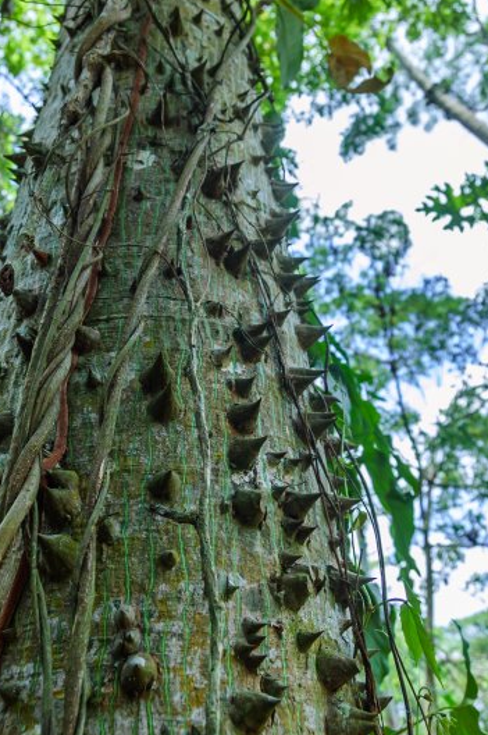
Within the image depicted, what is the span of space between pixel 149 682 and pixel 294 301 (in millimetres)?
975

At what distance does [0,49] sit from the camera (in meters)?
8.60

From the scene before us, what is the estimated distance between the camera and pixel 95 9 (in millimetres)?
1897

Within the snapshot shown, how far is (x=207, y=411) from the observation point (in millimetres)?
1227

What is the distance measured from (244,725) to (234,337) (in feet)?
2.19

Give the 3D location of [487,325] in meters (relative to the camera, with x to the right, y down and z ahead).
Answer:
(2.35, -0.41, 7.31)

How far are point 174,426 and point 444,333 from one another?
22.1ft

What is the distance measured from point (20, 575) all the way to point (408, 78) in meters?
11.1

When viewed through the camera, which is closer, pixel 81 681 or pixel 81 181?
pixel 81 681

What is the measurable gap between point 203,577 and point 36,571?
0.22m

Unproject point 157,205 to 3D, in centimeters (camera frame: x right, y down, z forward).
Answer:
(-17, -33, 148)

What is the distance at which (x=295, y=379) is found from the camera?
1.46 metres

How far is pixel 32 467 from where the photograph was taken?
106 centimetres

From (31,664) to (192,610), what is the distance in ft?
0.70

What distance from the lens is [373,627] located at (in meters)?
2.03

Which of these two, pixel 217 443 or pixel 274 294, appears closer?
pixel 217 443

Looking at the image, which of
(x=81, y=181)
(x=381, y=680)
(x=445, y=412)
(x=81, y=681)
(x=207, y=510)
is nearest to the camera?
(x=81, y=681)

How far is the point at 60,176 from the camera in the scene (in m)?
1.58

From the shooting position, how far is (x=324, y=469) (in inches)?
56.0

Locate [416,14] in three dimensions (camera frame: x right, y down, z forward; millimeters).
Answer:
(2014, -4120, 8670)

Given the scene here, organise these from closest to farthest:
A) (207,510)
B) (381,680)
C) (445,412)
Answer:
1. (207,510)
2. (381,680)
3. (445,412)

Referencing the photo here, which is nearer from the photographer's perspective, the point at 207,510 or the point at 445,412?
the point at 207,510

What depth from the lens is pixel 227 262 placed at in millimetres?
1467
